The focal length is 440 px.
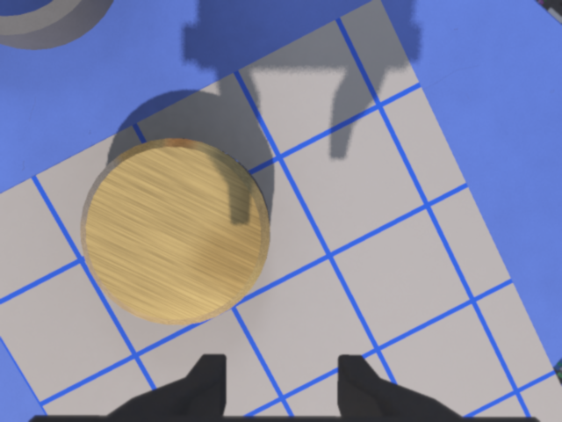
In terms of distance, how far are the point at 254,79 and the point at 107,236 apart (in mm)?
105

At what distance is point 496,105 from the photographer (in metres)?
0.231

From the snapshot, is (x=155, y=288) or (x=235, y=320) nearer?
(x=155, y=288)

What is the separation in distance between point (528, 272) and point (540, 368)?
0.054 m

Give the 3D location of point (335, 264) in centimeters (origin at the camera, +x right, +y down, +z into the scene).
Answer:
(2.9, 2.8, 23.4)

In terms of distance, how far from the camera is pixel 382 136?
0.753 ft

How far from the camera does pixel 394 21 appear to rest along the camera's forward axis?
0.225 metres

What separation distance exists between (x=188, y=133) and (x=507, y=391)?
223 millimetres

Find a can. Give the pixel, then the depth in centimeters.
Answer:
(175, 231), 19.5 centimeters

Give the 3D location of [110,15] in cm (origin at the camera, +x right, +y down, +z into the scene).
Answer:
(-8.5, -9.7, 22.0)

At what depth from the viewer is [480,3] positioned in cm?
22.6

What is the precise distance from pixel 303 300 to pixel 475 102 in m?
0.137

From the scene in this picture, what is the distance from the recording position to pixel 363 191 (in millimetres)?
232

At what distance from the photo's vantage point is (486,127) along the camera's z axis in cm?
23.1

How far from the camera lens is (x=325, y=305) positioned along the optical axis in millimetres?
236

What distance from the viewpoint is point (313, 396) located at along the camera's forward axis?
24.0cm

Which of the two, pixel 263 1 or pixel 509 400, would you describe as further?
pixel 509 400
